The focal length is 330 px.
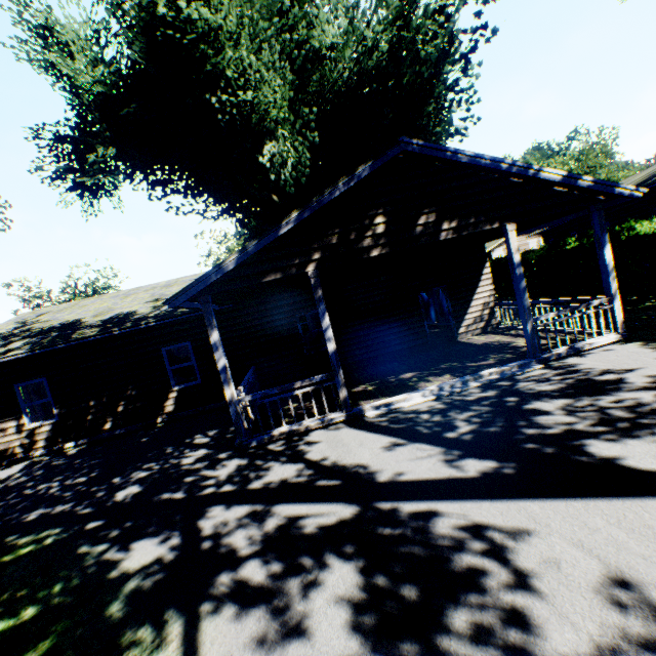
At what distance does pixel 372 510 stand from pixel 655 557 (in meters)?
2.73

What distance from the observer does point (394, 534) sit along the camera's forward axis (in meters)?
3.83

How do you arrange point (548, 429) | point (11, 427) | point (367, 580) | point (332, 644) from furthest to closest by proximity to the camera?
1. point (11, 427)
2. point (548, 429)
3. point (367, 580)
4. point (332, 644)

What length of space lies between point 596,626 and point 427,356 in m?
9.51

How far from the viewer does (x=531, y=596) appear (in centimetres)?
276

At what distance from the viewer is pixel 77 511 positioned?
255 inches

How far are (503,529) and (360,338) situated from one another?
9.50 metres

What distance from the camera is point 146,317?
11.2 m

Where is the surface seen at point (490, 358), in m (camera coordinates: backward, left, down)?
(-9.57, -4.74, 0.88)

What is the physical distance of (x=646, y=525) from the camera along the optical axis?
315 cm

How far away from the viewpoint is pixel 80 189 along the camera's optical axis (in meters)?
19.7

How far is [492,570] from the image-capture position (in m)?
3.08

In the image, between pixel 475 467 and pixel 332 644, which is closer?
pixel 332 644

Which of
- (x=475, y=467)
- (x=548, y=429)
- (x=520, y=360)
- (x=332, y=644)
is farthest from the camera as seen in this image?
(x=520, y=360)

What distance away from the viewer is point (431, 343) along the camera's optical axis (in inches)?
520

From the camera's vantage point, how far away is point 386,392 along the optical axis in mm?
8812

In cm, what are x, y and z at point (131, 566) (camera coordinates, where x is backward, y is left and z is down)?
(-442, 265, 321)

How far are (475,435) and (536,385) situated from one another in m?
2.50

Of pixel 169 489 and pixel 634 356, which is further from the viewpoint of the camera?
pixel 634 356

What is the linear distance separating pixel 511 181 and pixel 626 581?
8038mm

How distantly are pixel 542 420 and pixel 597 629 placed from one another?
3612 mm

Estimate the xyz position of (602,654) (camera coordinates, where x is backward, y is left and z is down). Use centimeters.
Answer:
(-226, -189, 225)

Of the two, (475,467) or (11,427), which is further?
(11,427)
